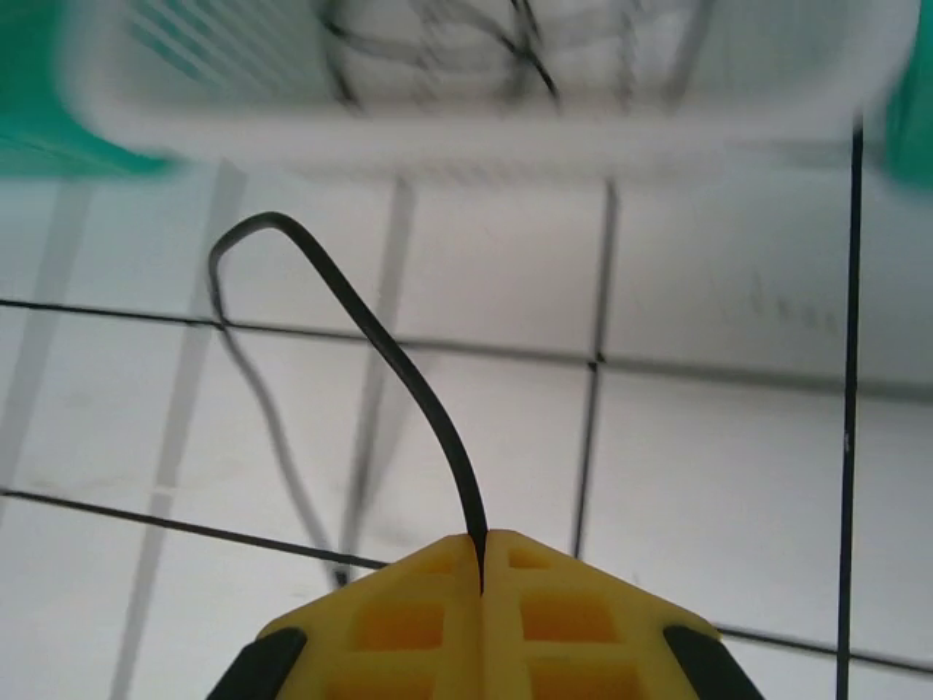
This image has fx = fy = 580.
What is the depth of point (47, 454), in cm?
29.7
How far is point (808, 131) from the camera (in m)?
0.15
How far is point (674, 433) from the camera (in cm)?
23.7
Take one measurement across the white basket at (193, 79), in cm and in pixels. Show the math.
Physical size ≈ 25.0 cm
Edge pixels: (67, 87), (887, 87)
Size in the image = 887 − 67 = 820 px
